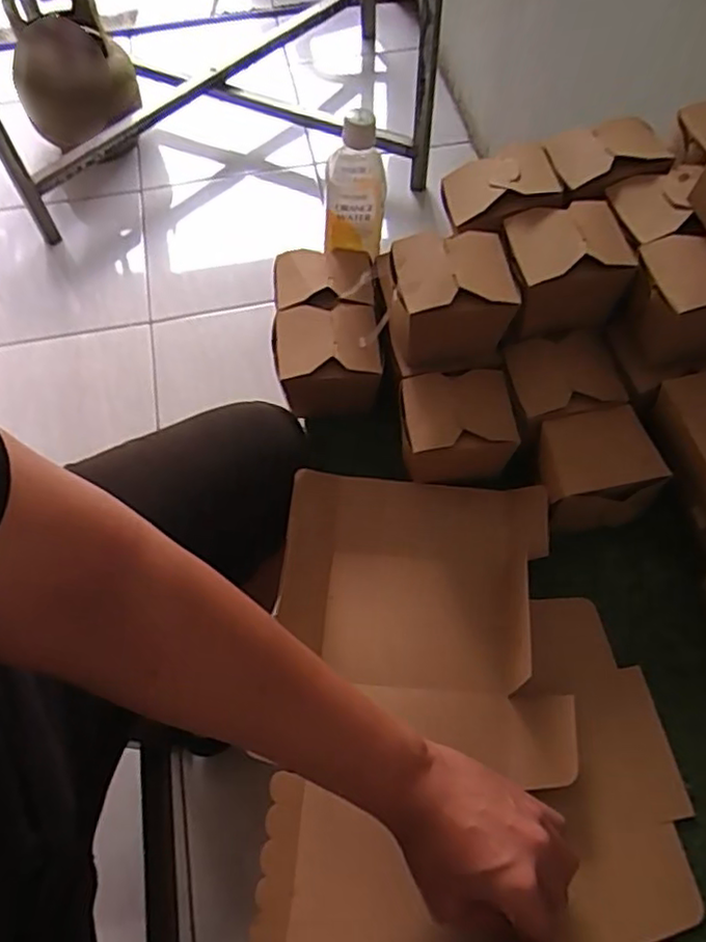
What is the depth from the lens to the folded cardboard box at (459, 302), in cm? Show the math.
Edges: (458, 234), (458, 371)
Actual size parallel to the image plane ≈ 12.4 cm
Size in the image = 371 − 234 = 137 px
Focal length ≈ 660 px
Depth = focal length × actual size / size in the image = 660 × 12.4 / 137 = 59.7 cm
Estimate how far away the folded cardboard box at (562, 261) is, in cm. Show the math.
Edges: (517, 280), (637, 258)
Actual size parallel to the image plane ≈ 11.0 cm
Size in the image = √((637 − 517)² + (280 − 258)²) = 122 px
Depth = focal length × actual size / size in the image = 660 × 11.0 / 122 = 59.5 cm
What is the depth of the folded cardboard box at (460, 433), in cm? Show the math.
Edges: (401, 427), (517, 428)
Actual size parallel to the image plane ≈ 10.9 cm
Size in the image = √((517 − 401)² + (428 − 427)²) = 116 px
Depth = focal length × actual size / size in the image = 660 × 10.9 / 116 = 62.0 cm
